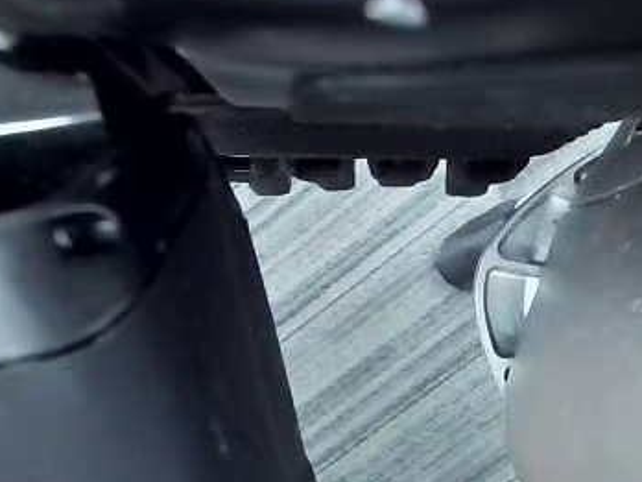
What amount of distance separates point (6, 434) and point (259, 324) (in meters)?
0.034

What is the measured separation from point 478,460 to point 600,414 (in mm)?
501

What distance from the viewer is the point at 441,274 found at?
582mm

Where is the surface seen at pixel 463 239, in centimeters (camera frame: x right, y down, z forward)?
(14.5, -0.1, 56.5)

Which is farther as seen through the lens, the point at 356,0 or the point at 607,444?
the point at 607,444

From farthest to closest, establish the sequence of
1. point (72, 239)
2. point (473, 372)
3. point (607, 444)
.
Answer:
point (473, 372), point (607, 444), point (72, 239)

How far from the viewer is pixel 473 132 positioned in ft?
0.291

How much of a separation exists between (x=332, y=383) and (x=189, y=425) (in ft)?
1.846

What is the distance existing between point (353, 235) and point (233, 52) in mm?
567

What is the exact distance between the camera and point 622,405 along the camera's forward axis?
99mm

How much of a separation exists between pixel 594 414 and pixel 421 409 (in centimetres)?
49.2

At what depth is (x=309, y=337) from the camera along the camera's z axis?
61.2 cm

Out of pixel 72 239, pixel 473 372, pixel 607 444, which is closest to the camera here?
pixel 72 239

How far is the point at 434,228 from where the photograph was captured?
1.965 ft

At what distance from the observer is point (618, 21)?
0.163ft

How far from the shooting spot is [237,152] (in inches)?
3.56

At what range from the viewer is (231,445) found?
6.0 cm

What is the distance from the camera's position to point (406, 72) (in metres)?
0.055

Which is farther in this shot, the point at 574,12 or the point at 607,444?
the point at 607,444

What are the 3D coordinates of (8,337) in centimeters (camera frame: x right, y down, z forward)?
(-2.5, 0.8, 4.4)

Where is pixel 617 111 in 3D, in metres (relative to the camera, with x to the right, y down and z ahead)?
(0.033, -0.014, 0.064)

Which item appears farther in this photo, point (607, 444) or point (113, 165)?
point (607, 444)
